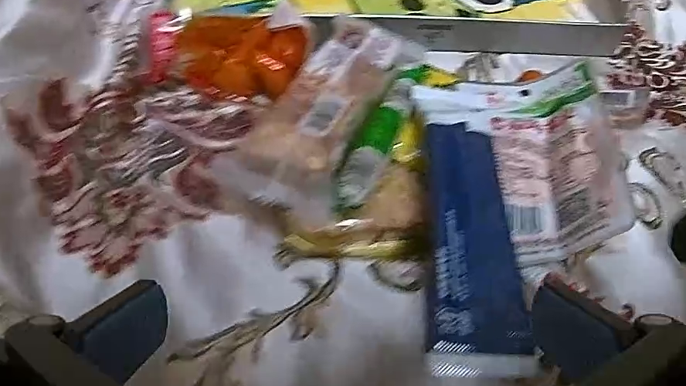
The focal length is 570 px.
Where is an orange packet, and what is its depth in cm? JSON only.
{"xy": [242, 64], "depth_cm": 32.6}
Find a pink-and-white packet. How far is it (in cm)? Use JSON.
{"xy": [559, 168], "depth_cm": 28.7}
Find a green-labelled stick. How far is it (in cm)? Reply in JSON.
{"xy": [374, 145], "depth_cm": 27.6}
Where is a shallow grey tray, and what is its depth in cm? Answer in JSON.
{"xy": [509, 38], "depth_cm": 39.8}
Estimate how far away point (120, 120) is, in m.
0.292
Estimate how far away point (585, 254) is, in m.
0.254
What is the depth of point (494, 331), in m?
0.210
